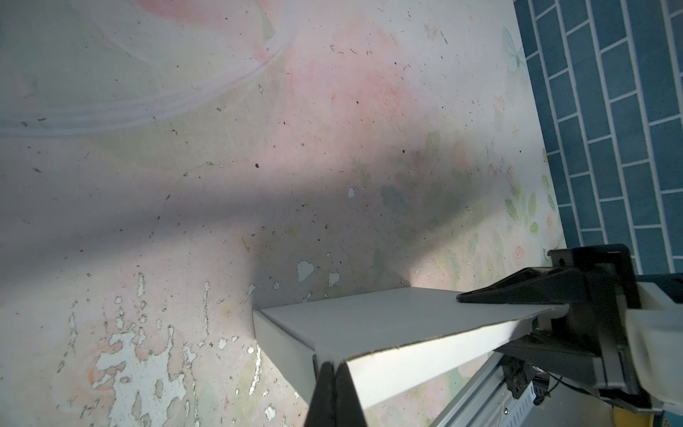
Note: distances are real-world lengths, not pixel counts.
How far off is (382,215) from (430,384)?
22.4 centimetres

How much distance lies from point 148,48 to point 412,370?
0.954ft

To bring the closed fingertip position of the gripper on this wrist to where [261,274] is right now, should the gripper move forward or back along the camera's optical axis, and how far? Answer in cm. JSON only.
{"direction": "forward", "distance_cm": 13.5}

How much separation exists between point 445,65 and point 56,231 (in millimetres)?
502

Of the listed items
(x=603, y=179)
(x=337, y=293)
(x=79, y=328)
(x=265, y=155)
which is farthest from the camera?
(x=603, y=179)

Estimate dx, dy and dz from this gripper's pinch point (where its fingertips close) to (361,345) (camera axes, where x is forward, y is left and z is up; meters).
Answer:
(0.016, -0.014, 0.003)

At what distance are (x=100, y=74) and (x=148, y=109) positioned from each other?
35mm

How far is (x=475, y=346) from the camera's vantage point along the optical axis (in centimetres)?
13.9

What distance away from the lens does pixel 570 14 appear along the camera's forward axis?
0.504 meters

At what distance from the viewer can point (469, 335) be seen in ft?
0.440

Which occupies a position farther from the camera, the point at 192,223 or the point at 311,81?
the point at 311,81

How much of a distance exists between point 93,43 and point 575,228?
0.893 meters

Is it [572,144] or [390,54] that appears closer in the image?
[390,54]

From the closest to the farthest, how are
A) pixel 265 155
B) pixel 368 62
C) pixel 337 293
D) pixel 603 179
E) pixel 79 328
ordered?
pixel 79 328 < pixel 265 155 < pixel 337 293 < pixel 368 62 < pixel 603 179

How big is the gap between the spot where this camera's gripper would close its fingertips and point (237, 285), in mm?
151

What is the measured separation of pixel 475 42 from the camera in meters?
0.432

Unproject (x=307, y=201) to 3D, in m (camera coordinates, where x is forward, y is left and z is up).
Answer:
(0.256, 0.026, 0.031)

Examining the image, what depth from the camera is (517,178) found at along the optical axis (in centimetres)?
47.3

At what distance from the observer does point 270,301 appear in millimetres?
231

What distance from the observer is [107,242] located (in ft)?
0.585

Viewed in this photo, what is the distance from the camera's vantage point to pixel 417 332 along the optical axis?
0.426ft

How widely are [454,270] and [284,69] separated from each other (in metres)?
0.339

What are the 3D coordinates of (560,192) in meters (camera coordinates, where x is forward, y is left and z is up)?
(0.594, -0.567, 0.095)

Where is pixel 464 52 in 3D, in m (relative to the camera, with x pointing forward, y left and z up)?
(0.413, -0.228, 0.292)

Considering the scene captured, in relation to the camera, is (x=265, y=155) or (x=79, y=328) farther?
(x=265, y=155)

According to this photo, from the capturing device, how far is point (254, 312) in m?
0.217

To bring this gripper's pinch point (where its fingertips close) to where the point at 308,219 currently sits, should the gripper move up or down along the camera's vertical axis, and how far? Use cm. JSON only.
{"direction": "up", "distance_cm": 6.4}
